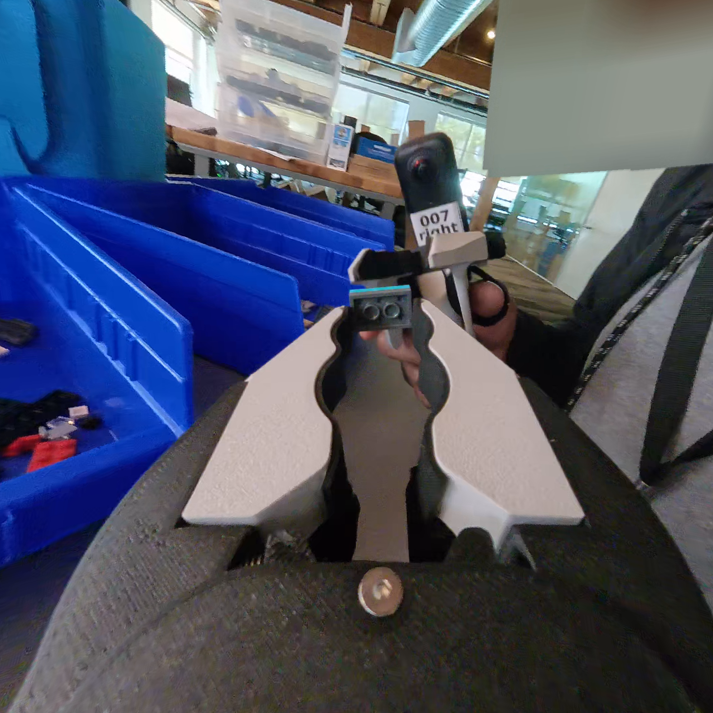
Can you tell how far point (251, 78) is from the camera, in m? -> Approximately 1.311 m
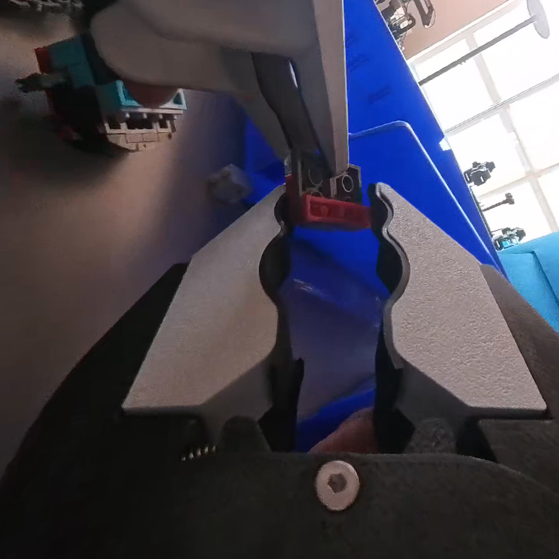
Can you tell how far point (428, 211) is from the camera, in m? -> Approximately 0.213 m
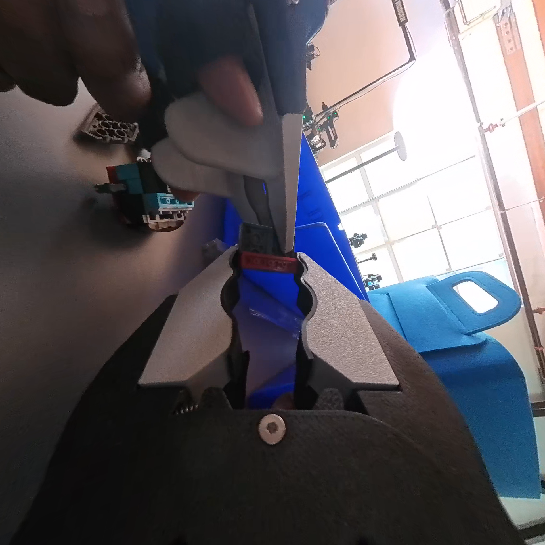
Can you tell how far point (402, 324) is from the camera, in m? -> Approximately 0.455 m
